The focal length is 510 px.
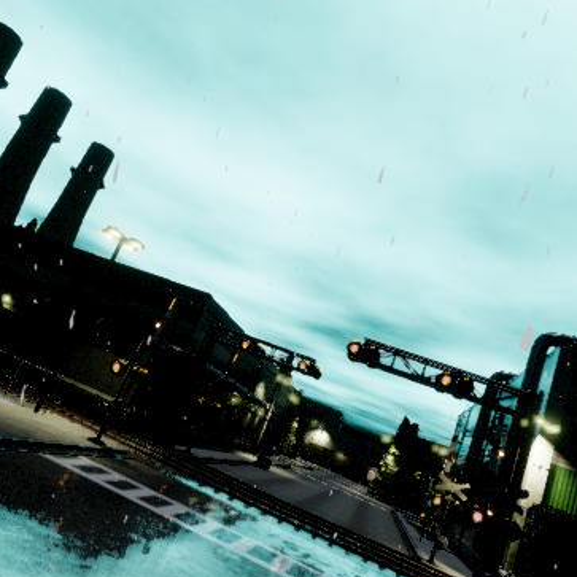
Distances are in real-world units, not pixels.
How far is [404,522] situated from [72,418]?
4250 cm

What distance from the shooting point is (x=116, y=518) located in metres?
13.7

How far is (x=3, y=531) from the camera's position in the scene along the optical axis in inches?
385

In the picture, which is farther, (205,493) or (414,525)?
(414,525)

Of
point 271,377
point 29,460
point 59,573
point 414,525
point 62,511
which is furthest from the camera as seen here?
point 271,377

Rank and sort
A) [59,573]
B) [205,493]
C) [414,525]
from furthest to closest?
[414,525] → [205,493] → [59,573]

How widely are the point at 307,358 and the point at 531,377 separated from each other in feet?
46.6

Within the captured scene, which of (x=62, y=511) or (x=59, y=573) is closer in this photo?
(x=59, y=573)

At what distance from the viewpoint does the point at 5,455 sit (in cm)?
1540

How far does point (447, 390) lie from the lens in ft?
76.0

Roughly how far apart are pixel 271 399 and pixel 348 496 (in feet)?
50.8

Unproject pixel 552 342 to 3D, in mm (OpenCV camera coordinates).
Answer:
(16918, 3678, 33517)

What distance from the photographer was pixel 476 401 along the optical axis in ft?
74.8

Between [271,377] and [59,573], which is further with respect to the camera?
[271,377]

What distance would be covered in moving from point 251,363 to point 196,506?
113 ft

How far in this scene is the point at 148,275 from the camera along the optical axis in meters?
38.7

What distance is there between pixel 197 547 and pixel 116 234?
16.9 metres

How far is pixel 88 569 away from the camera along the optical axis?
969 centimetres

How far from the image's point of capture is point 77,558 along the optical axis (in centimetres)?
999

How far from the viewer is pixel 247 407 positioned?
5676 cm

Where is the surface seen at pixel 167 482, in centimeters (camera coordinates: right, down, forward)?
(-542, 876, 2231)

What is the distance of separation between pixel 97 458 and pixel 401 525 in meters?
38.4

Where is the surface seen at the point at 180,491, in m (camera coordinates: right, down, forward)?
(-4.64, 8.79, 21.35)
